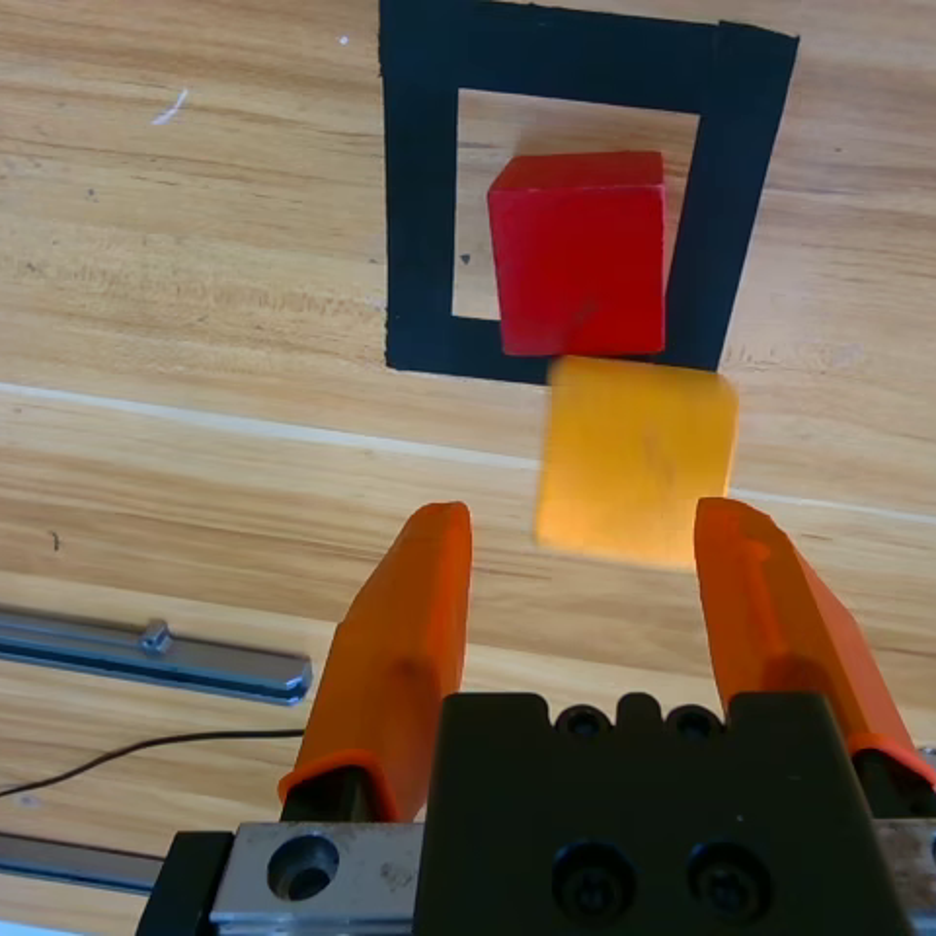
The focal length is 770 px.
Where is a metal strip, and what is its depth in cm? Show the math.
Position in the image: (77, 644)
Endpoints: (113, 678), (121, 628)
Apparent size = sqrt((121 - 113)^2 + (678 - 628)^2) = 51 px
True size ≈ 2.1 cm
Depth = focal length * true size / apparent size = 770 * 2.1 / 51 = 31.7 cm
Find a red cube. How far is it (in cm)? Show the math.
Position in the image: (576, 219)
Endpoints: (496, 254), (662, 254)
Apparent size = 662 - 496 = 166 px
True size ≈ 3.8 cm
Depth = focal length * true size / apparent size = 770 * 3.8 / 166 = 17.6 cm
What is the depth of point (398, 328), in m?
0.23
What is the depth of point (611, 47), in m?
0.19
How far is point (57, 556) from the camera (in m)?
0.31
